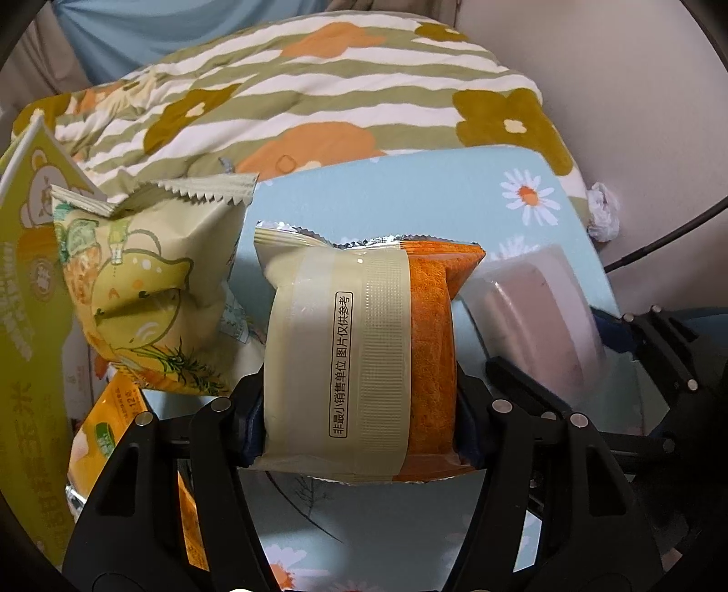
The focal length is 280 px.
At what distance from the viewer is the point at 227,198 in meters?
0.067

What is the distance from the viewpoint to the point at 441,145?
1.412 ft

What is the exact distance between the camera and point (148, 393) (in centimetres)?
12.4

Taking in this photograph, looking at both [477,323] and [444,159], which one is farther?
[444,159]

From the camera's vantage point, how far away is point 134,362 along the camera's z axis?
2.63 inches

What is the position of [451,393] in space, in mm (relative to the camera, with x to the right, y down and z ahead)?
(25, 33, 73)

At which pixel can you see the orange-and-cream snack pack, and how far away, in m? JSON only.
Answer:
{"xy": [360, 359], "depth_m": 0.074}

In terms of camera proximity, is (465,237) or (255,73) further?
(255,73)

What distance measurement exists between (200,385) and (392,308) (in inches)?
2.93

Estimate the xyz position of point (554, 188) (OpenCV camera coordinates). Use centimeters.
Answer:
(15.7, -7.4, 18.2)

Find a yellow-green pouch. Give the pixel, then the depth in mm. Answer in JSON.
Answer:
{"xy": [141, 291], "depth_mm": 58}

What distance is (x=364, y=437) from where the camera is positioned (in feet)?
0.220

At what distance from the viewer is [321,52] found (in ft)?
1.745

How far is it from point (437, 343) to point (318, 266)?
42 mm

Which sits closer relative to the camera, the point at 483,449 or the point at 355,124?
the point at 483,449

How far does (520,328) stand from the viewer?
115 millimetres

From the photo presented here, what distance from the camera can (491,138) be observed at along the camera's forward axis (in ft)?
1.445

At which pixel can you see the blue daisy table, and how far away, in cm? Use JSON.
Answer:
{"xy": [410, 205], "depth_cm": 17.2}

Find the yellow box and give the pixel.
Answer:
(27, 255)

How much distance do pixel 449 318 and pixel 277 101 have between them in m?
0.559
